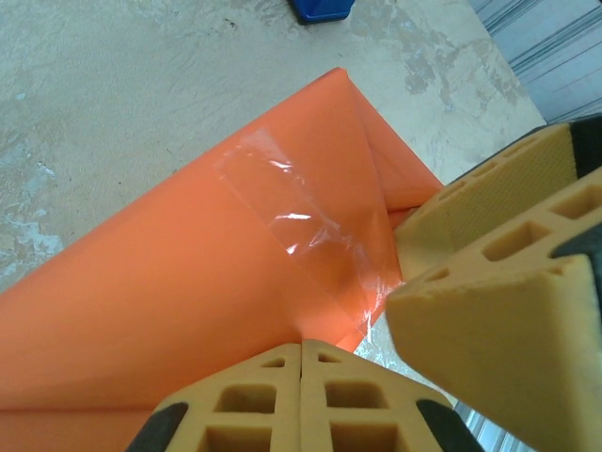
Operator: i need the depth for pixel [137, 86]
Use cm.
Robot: 24.9
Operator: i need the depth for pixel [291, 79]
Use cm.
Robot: 31.5
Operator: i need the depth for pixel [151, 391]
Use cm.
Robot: 8.1
